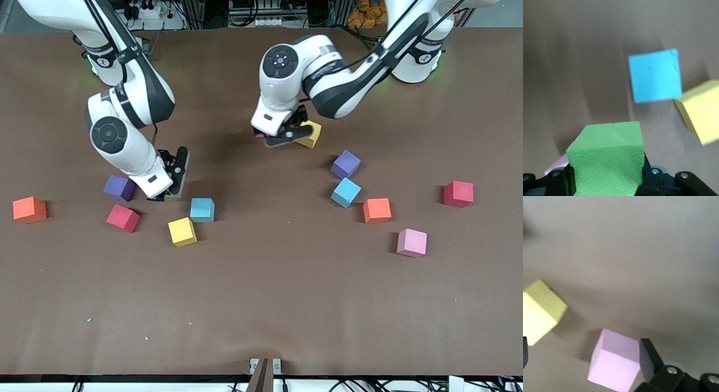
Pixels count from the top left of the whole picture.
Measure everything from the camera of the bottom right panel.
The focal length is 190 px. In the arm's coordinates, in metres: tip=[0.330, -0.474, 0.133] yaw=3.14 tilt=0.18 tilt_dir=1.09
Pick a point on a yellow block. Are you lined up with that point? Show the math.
Yellow block: pixel (533, 312)
Spot straight below the gripper: (596, 293)
Error right in the image ≈ -0.082 m
Error up in the image ≈ -0.009 m
Image right, in the arm's axes = (cos(yaw), sin(yaw)) = (cos(3.14), sin(3.14)) = (-1.000, 0.002)
Image up, in the arm's axes = (-sin(yaw), cos(yaw)) = (-0.002, -1.000)
Move = error right × image right + error up × image up = -0.082 × (-1.000, 0.002) + (-0.009) × (-0.002, -1.000) = (0.082, 0.009) m
New position = tip + move = (0.330, -0.474) + (0.082, 0.009) = (0.412, -0.465) m
Distance to move = √(0.082² + 0.009²) = 0.082 m
Lined up (within 0.02 m)? 0.082 ≥ 0.02, so no
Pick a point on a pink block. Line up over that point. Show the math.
Pink block: pixel (615, 362)
Spot straight below the gripper: (596, 293)
Error right in the image ≈ 0.029 m
Error up in the image ≈ -0.079 m
Image right, in the arm's axes = (cos(yaw), sin(yaw)) = (cos(3.14), sin(3.14)) = (-1.000, 0.002)
Image up, in the arm's axes = (-sin(yaw), cos(yaw)) = (-0.002, -1.000)
Move = error right × image right + error up × image up = 0.029 × (-1.000, 0.002) + (-0.079) × (-0.002, -1.000) = (-0.029, 0.079) m
New position = tip + move = (0.330, -0.474) + (-0.029, 0.079) = (0.301, -0.395) m
Distance to move = √((-0.029)² + 0.079²) = 0.084 m
Lined up before moving (within 0.02 m)? 0.084 ≥ 0.02, so no
